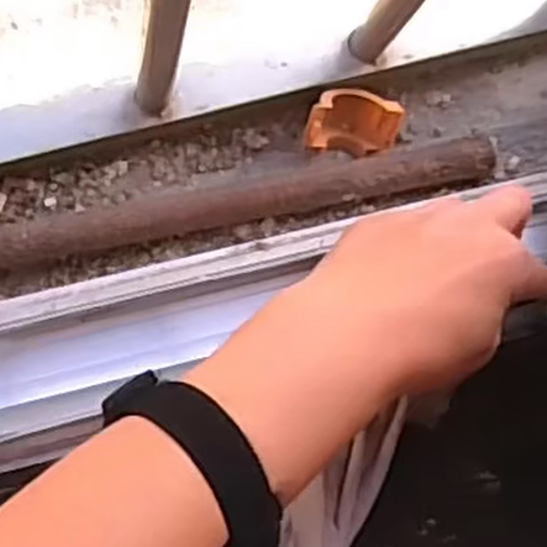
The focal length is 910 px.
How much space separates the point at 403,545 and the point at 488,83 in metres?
0.256

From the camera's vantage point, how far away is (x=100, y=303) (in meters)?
0.446

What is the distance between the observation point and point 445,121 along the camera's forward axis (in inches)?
20.30

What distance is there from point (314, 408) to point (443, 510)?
20.3 cm

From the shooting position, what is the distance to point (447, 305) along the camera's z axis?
1.194 feet

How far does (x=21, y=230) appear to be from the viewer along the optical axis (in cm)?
44.0

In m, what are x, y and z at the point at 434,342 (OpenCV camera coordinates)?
(0.061, 0.026, 0.357)

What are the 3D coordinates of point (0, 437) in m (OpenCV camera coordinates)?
(-0.132, 0.080, 0.432)

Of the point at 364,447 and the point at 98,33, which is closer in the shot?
the point at 364,447

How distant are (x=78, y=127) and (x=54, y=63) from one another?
5.4cm

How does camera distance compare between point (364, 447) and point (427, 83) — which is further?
point (427, 83)

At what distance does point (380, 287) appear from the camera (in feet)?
1.192

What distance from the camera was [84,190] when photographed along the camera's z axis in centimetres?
46.9

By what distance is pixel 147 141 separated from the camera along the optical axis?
47.3 cm

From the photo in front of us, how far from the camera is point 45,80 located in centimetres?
48.0

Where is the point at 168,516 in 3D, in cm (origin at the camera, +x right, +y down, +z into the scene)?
(-3.2, 7.3, 27.3)

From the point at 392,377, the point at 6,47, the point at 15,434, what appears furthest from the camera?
the point at 6,47

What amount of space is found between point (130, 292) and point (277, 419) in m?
0.162

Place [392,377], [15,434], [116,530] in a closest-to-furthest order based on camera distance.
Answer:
1. [116,530]
2. [392,377]
3. [15,434]

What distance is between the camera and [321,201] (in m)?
0.477

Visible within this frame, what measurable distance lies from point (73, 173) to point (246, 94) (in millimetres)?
99

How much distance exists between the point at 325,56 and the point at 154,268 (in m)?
0.142

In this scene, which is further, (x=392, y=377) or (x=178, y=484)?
(x=392, y=377)
